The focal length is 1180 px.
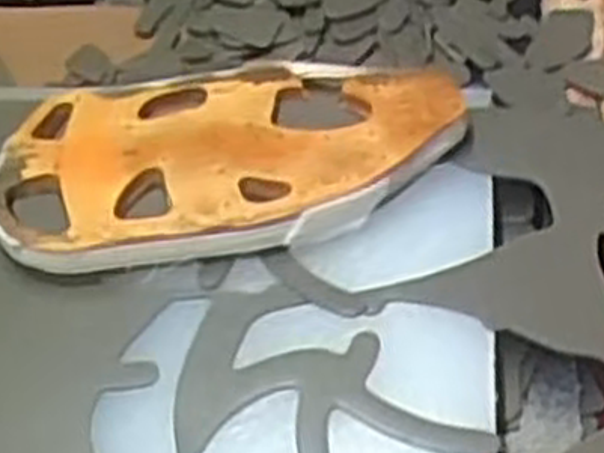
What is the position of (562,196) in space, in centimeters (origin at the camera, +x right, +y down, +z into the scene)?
(11.6, -1.3, 52.9)

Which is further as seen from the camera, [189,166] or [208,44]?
[208,44]

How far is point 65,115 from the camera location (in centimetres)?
54.4

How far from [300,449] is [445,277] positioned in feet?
0.34

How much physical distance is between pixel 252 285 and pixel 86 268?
0.07 metres

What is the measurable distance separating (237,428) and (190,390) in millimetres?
26

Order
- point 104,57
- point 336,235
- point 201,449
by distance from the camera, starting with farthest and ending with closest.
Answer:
point 104,57 → point 336,235 → point 201,449

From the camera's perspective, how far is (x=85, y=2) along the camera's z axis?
68.9 cm

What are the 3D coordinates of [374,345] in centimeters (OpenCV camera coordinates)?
(2.9, 4.9, 47.9)

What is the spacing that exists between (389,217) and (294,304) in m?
0.06

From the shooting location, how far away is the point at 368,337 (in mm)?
482

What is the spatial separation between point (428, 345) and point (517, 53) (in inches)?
9.30

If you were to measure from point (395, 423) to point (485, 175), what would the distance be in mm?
143

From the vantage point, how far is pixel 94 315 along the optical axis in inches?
19.64

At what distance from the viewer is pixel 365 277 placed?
1.682 ft

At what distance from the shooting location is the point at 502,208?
554 mm

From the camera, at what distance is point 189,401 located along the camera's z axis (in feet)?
1.53

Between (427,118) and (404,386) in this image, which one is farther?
(427,118)

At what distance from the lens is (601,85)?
2.092ft

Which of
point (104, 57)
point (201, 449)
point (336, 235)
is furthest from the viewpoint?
point (104, 57)

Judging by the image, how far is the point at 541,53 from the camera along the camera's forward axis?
661 mm

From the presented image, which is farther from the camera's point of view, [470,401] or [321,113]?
[321,113]

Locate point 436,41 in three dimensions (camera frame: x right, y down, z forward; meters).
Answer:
(0.074, -0.102, 0.663)
